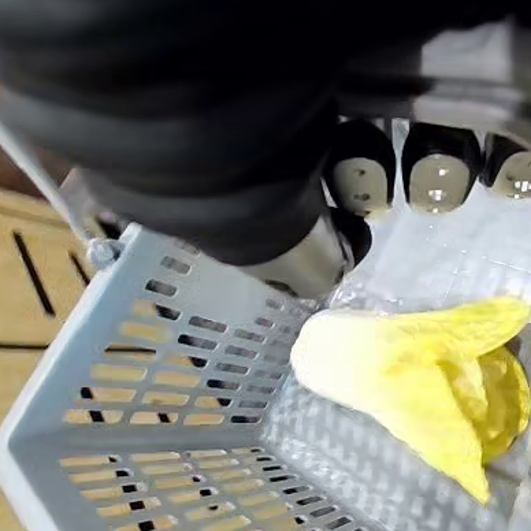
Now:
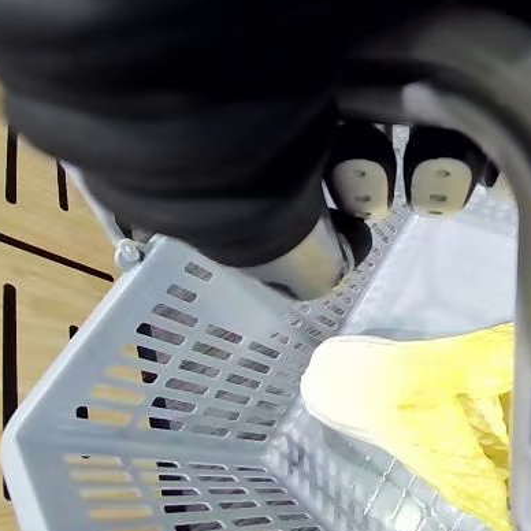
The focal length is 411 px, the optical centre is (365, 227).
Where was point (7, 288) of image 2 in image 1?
hidden
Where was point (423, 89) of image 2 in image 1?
moved
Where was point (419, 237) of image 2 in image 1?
hidden
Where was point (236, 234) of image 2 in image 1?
on the gripper
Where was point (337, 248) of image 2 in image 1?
on the gripper
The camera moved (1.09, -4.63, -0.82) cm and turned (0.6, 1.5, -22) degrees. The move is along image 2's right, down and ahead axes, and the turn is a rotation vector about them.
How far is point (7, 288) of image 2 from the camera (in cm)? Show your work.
Match in image 1: hidden, so can't triangulate
Estimated depth: about 56.5 cm
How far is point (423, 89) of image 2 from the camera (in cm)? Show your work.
Match in image 1: it moved, so can't triangulate
Estimated depth: about 6.2 cm
